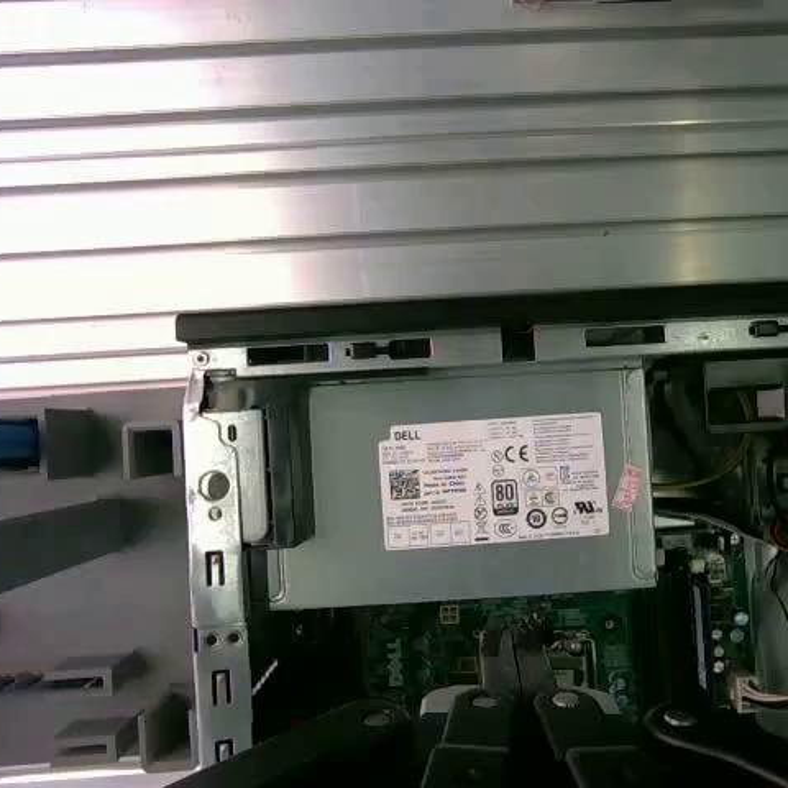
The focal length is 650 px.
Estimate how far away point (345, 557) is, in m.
0.222
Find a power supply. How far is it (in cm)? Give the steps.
Position in the image: (467, 494)
Opposite edges: (314, 493), (644, 473)
Apparent size = √((644 − 314)² + (493 − 473)²) = 331 px
Actual size ≈ 11.3 cm
Depth = focal length × actual size ÷ apparent size = 650 × 11.3 ÷ 331 = 22.2 cm
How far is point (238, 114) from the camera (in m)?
0.385
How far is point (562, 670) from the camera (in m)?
0.357
